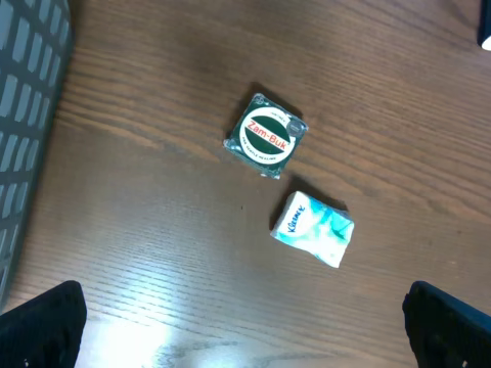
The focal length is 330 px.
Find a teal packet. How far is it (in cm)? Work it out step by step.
Position in the image: (263, 141)
Endpoints: (249, 163), (284, 109)
Apparent span = √((284 - 249)² + (163 - 109)²) = 64 px
True span ≈ 6.3 cm
Depth = focal length × true span / apparent span = 330 × 6.3 / 64 = 32.5 cm
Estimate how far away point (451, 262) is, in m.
0.38
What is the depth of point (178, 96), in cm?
33.6
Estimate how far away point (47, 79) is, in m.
0.27
